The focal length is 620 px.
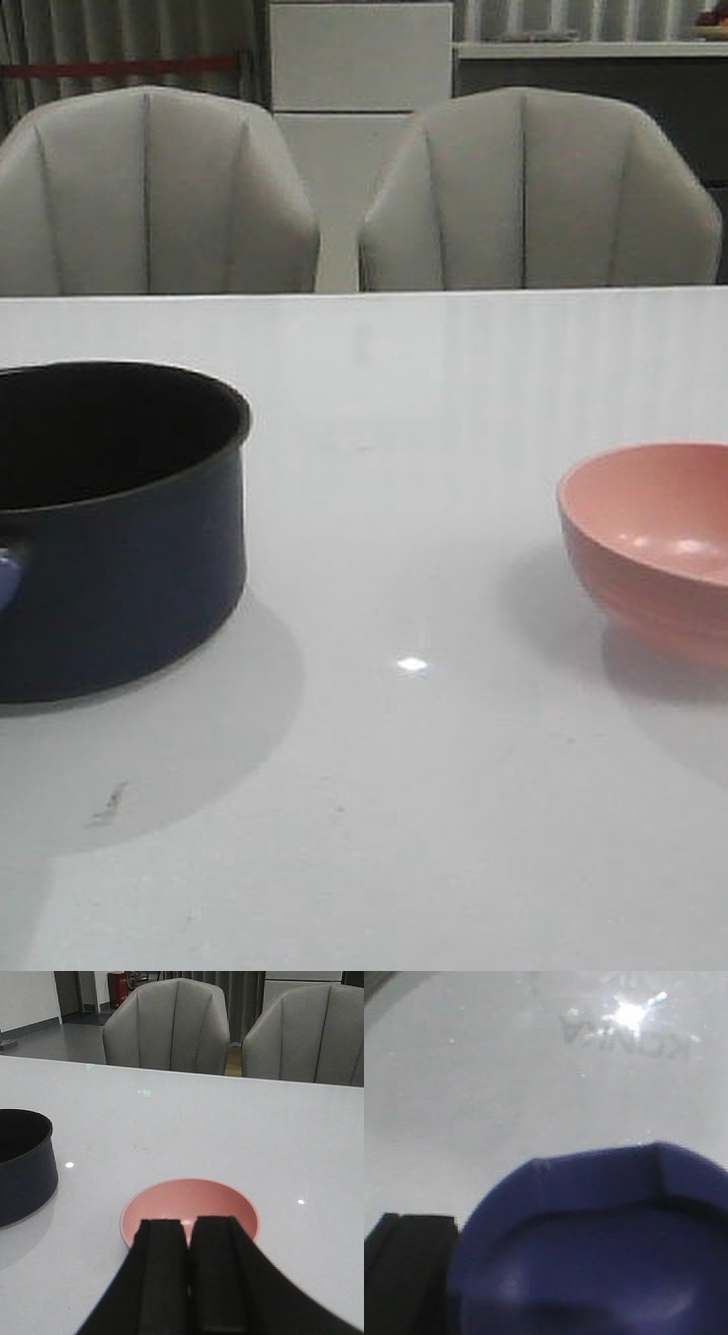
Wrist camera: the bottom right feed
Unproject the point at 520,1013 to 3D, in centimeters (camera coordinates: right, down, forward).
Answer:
(-0.6, -3.5, 15.7)

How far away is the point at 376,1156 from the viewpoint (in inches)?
6.57

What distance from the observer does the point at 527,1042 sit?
158 millimetres

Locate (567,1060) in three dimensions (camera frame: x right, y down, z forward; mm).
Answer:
(5, -24, 159)

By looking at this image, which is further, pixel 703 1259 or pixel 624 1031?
pixel 624 1031

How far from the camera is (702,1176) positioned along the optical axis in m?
0.099

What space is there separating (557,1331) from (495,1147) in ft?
0.230

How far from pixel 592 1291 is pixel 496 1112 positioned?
0.234 feet

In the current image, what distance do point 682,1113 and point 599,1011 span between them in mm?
34

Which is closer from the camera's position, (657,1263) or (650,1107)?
(657,1263)

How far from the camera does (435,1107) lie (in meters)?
0.163

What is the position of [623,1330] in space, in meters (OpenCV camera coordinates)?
(0.013, 0.029, 0.103)

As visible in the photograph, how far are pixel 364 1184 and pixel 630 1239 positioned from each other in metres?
0.090

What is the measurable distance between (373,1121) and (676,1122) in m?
0.078

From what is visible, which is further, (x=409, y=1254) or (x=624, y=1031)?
(x=624, y=1031)

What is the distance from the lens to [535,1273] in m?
0.103

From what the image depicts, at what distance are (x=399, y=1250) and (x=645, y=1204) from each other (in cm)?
3.9

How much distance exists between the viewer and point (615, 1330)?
103mm

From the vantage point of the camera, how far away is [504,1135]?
0.164 metres

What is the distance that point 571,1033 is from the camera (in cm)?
15.7

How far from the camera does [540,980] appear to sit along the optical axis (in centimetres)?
15.5
